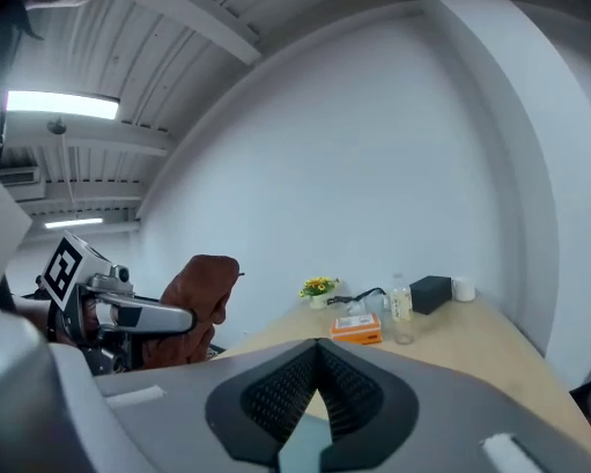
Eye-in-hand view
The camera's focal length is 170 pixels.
Roughly how much farther back than the spot at pixel (x=420, y=276) is the spot at pixel (x=250, y=101)?
A) 58.3 cm B) 28.8 cm
A
What's the distance from my viewpoint to the spot at pixel (x=340, y=204)?
A) 94.4 cm B) 188.6 cm
A
Estimate depth: the spot at pixel (x=235, y=101).
A) 13.7 cm B) 29.7 cm C) 64.6 cm D) 140.5 cm
D
Estimate the real-world distance between the spot at pixel (x=250, y=101) and the spot at pixel (x=274, y=112).
A) 16.8 cm B) 35.5 cm
B
Tell me how far into the scene the spot at pixel (x=274, y=112) sits, measured from the camera.
A) 221.9 cm B) 117.1 cm C) 420.6 cm D) 797.1 cm
B
The spot at pixel (x=401, y=289) — depth?
A) 41.2 cm B) 27.8 cm
A
The spot at pixel (x=420, y=354) is how far from the camera?
A) 52.4 cm B) 33.0 cm
B
The spot at pixel (x=401, y=289) from the spot at pixel (x=235, y=101), distance?
A) 354.2 cm B) 192.0 cm C) 653.6 cm
B
